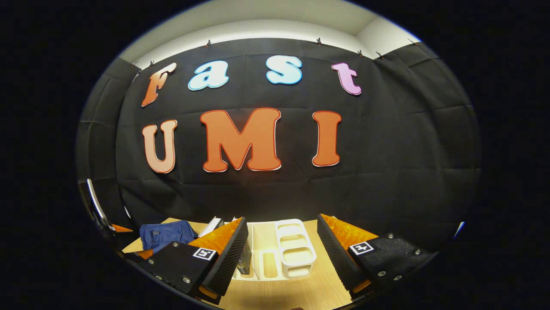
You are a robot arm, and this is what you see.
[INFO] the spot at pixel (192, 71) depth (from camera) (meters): 0.487
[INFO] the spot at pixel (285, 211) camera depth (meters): 0.675
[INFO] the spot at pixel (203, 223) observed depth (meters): 0.644
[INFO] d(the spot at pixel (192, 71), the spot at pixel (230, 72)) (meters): 0.224
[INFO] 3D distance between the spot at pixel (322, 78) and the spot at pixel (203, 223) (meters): 1.153
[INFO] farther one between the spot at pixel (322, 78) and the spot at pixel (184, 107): spot at pixel (322, 78)
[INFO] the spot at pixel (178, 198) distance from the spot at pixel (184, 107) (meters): 0.537
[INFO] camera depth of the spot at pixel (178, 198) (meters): 0.584
